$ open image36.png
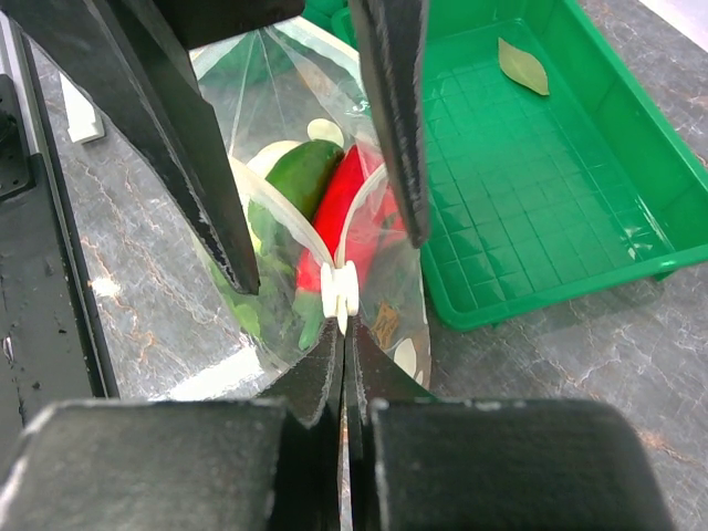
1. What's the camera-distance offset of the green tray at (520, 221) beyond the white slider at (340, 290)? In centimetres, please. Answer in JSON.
{"result_cm": 28.1}
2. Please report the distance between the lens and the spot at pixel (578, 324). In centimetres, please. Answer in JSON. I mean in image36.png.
{"result_cm": 36.8}
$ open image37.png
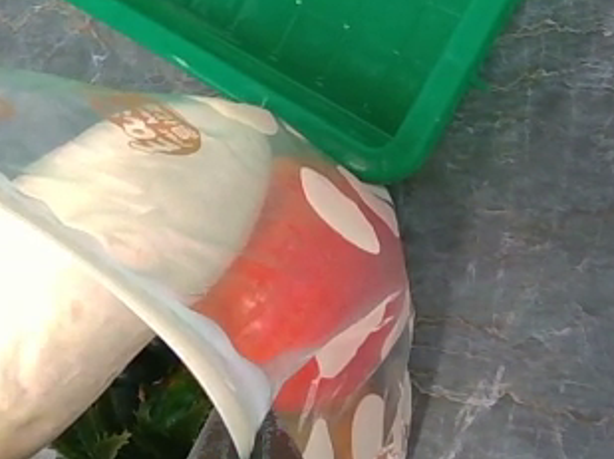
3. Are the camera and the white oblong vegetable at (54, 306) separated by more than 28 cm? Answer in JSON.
{"result": false}
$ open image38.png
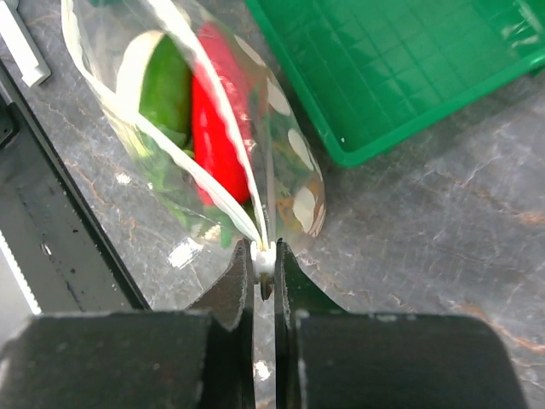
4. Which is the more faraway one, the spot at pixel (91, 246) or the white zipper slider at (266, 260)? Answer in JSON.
{"result": "spot at pixel (91, 246)"}
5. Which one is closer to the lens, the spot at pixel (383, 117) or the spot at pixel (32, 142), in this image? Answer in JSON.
{"result": "spot at pixel (383, 117)"}
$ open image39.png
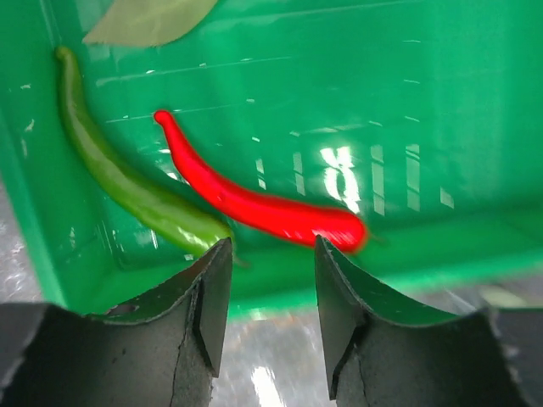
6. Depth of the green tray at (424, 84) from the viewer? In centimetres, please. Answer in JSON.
{"result_cm": 23.4}
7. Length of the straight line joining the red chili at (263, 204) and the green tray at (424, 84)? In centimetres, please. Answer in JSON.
{"result_cm": 14.3}
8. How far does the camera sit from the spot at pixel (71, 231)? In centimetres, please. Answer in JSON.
{"result_cm": 19.7}
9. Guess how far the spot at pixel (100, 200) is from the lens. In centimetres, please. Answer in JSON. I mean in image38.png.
{"result_cm": 43.0}
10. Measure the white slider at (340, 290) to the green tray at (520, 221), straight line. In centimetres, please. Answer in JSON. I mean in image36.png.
{"result_cm": 32.9}
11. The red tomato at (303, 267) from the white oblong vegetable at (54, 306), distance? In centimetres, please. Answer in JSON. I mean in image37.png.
{"result_cm": 5.9}
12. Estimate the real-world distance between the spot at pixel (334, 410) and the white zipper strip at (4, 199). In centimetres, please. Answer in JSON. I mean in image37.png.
{"result_cm": 10.7}
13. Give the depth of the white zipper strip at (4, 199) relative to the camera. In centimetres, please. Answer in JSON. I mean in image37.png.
{"result_cm": 13.6}
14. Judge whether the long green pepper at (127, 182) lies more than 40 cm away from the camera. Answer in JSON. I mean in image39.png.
{"result": false}
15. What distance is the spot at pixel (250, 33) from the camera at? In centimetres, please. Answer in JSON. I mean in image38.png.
{"result_cm": 39.9}
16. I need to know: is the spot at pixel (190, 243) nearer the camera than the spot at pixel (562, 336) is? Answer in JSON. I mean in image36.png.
{"result": false}
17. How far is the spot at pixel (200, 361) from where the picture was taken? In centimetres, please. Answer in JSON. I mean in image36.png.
{"result_cm": 38.3}
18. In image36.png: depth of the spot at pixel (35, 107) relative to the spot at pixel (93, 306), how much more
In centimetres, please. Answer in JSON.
{"result_cm": 11.8}
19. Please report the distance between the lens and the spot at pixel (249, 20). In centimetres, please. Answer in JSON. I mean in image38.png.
{"result_cm": 40.1}
